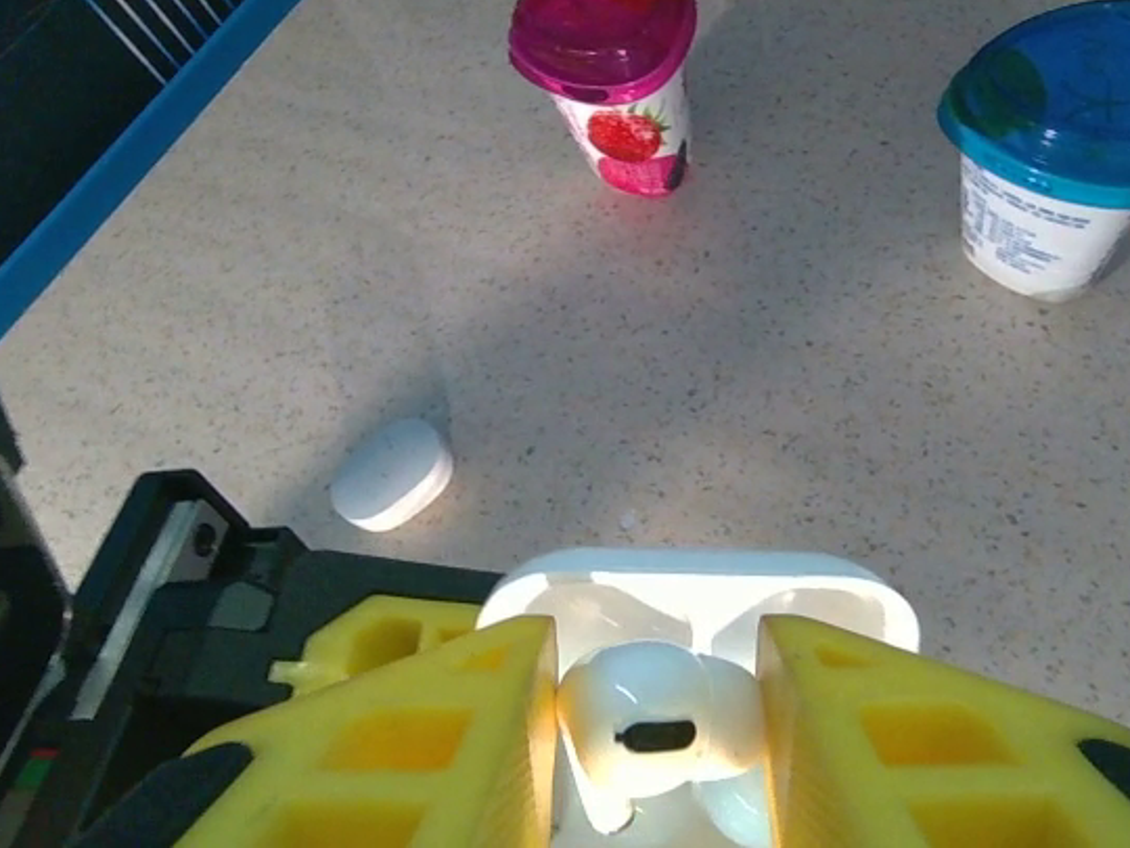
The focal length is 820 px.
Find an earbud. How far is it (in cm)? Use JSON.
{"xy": [647, 733], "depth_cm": 8.1}
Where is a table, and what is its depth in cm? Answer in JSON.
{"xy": [810, 388], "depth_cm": 39.4}
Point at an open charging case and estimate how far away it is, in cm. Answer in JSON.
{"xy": [695, 581], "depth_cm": 10.7}
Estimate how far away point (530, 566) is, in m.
0.110
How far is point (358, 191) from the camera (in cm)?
53.7
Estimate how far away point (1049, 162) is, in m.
0.311
